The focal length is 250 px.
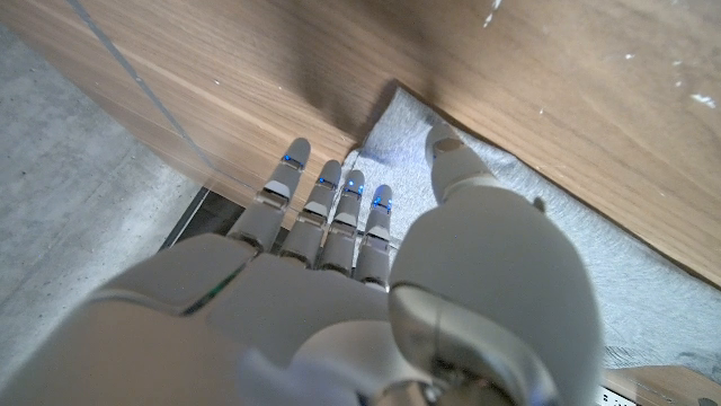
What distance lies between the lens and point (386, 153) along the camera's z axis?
0.647ft

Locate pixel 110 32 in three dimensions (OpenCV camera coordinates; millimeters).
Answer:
(-229, -153, 233)

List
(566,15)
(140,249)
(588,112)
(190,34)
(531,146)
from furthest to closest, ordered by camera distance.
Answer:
(140,249)
(190,34)
(531,146)
(588,112)
(566,15)

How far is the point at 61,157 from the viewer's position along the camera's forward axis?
1.478ft

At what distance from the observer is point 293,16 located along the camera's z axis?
0.140m

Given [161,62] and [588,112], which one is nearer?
[588,112]

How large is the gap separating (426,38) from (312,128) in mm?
127

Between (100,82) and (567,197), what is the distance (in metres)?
0.560

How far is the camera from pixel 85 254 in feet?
1.867

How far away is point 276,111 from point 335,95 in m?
0.074

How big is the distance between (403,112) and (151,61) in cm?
26.2

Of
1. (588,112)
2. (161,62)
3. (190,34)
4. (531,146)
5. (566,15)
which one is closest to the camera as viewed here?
(566,15)

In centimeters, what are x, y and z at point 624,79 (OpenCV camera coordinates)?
(10.9, -4.9, 10.2)

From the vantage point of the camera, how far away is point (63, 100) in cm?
41.8

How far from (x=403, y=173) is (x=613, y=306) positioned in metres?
0.244

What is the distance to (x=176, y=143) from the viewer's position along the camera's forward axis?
1.501 ft

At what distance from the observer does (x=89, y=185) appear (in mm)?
516

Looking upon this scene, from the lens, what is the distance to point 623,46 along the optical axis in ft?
0.307

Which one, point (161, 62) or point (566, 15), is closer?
point (566, 15)

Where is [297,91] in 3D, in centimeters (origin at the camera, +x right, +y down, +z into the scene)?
(-4.5, -8.4, 19.3)

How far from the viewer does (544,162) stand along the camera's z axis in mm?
152

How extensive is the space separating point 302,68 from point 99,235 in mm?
709

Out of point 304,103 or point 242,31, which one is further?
point 304,103
